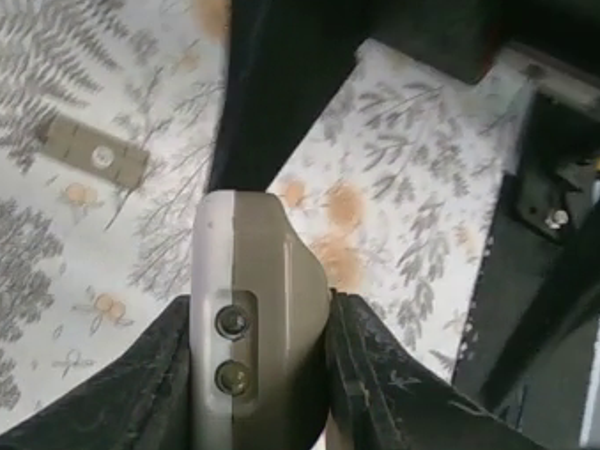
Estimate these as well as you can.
distance from camera to the point at column 450, row 433 in cm? about 8.0 centimeters
I want to know how far the small grey cover plate at column 96, row 153 is from the camera. Give it in cm. about 41.6 centimeters
Give me the range from the camera to the point at column 282, row 103. Give it in cm. about 20.3 centimeters
Compare the depth of the point at column 407, row 380 and the point at column 323, row 188; which is closer to the camera? the point at column 407, row 380
Distance of the point at column 170, row 358 from camera < 20 centimeters? Yes or no? yes
